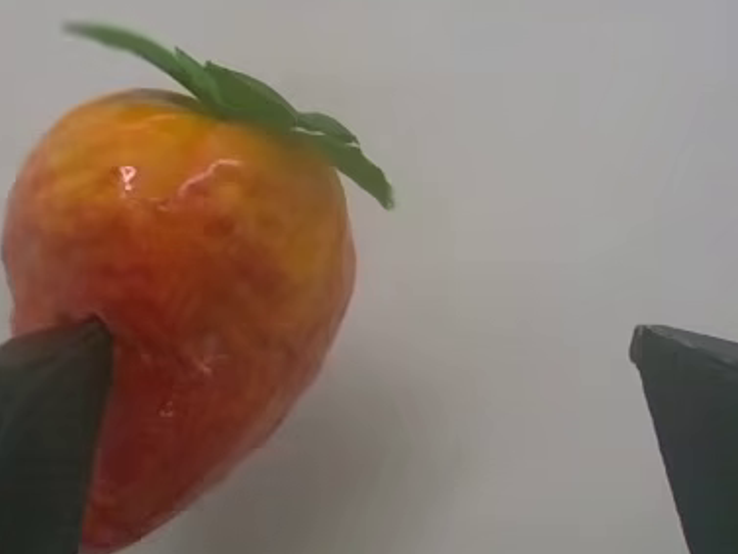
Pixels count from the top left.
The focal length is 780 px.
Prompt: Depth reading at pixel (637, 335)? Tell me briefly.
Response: The depth of pixel (637, 335) is 10.7 centimetres.

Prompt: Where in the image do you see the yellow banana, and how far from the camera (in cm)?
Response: I can't see the yellow banana here.

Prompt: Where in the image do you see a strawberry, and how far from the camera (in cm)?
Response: (179, 312), 10.2 centimetres

